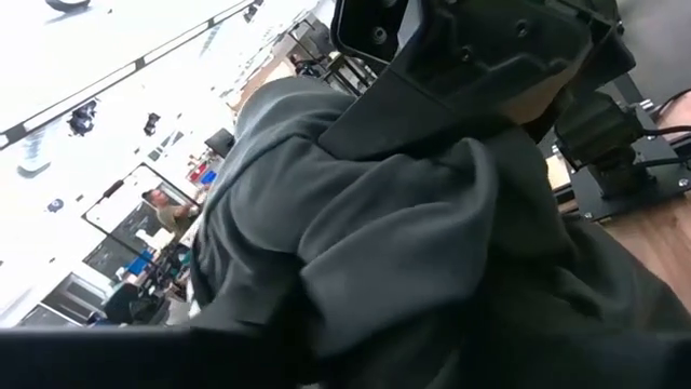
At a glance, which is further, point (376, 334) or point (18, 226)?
point (18, 226)

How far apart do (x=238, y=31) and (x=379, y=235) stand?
4.865m

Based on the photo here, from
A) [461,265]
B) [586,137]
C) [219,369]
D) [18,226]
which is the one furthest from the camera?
[18,226]

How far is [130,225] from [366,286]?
13.595 ft

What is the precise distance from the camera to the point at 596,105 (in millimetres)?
413

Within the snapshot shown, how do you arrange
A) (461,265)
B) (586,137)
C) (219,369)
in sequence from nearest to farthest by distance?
(219,369), (461,265), (586,137)

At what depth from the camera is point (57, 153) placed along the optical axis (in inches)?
132.29

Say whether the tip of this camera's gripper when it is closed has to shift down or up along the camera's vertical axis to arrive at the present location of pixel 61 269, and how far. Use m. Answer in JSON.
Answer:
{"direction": "down", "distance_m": 0.680}

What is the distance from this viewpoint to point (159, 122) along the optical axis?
154.88 inches

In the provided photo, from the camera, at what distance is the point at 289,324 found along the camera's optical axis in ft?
0.215

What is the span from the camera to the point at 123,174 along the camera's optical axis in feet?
12.316

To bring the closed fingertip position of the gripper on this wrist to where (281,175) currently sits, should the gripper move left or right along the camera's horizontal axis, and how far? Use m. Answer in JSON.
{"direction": "left", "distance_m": 0.029}

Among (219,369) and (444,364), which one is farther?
(444,364)

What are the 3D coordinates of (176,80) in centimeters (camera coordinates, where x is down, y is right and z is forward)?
(-134.6, -196.9, 398.3)

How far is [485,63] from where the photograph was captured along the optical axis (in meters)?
0.107

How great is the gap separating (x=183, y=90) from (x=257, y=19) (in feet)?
4.261

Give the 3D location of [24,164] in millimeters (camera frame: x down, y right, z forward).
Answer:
(-306, -2998, 3201)

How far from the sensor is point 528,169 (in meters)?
0.100

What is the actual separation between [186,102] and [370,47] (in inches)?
174.95

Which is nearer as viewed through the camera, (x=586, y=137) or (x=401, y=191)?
(x=401, y=191)

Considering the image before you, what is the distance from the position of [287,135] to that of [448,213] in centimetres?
4.9

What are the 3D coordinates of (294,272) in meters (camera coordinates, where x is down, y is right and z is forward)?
(0.017, -0.012, 0.080)

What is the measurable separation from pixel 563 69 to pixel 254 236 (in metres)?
0.103

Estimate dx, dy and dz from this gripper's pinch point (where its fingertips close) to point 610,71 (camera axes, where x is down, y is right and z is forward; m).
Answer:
(-0.096, 0.151, 0.102)

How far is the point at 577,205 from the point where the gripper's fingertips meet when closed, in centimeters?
53.5

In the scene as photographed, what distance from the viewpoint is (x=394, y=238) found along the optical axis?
0.081m

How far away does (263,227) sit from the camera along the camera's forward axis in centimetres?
9.6
